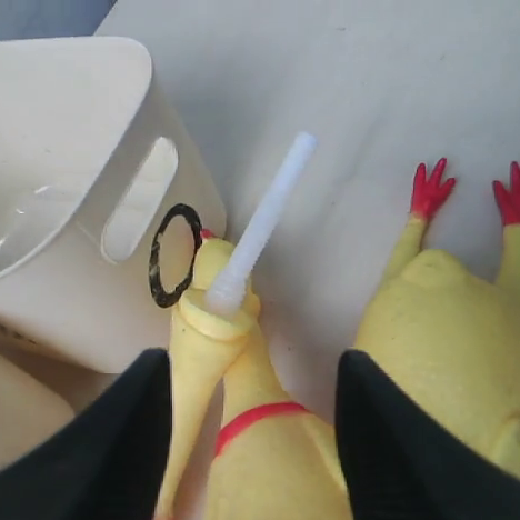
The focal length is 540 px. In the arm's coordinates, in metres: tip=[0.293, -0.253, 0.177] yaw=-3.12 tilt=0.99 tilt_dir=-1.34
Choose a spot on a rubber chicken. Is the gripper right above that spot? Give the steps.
Rubber chicken: at (455, 336)
Going straight down, the gripper lands at: (370, 518)
Error right in the image ≈ 0.051 m
Error up in the image ≈ 0.058 m
Image right, in the arm's axes = (cos(yaw), sin(yaw)) = (cos(-3.12), sin(-3.12)) = (-1.000, -0.022)
Image up, in the arm's axes = (-sin(yaw), cos(yaw)) = (0.022, -1.000)
Move = error right × image right + error up × image up = 0.051 × (-1.000, -0.022) + 0.058 × (0.022, -1.000) = (-0.050, -0.059) m
Target = tip + move = (0.293, -0.253) + (-0.050, -0.059) = (0.243, -0.312) m
Distance to move = √((-0.050)² + (-0.059)²) = 0.077 m
Lined up (within 0.02 m)? 0.077 ≥ 0.02, so no
